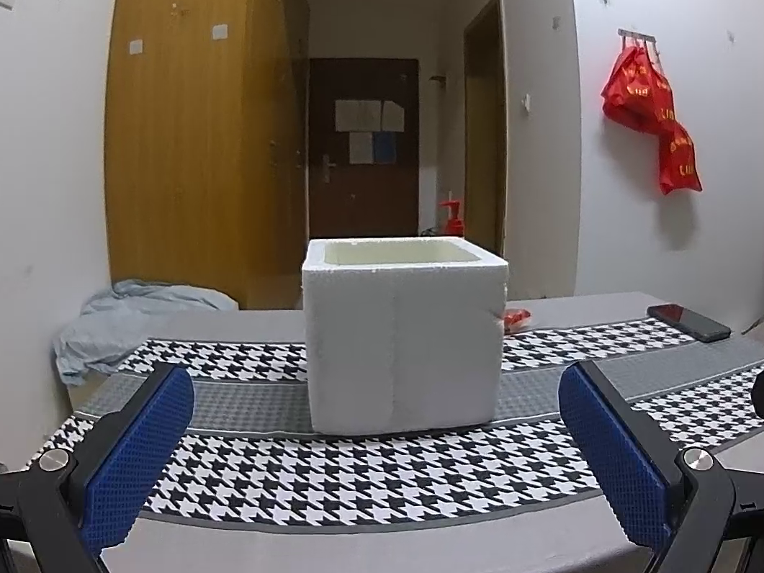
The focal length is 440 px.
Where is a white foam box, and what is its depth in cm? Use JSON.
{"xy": [401, 317], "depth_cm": 36.7}
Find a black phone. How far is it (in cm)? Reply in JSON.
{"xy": [673, 314], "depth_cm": 63.2}
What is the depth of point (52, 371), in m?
1.106
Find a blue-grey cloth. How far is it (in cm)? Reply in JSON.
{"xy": [129, 314], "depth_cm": 133.7}
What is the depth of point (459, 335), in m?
0.375
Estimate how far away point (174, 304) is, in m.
1.448
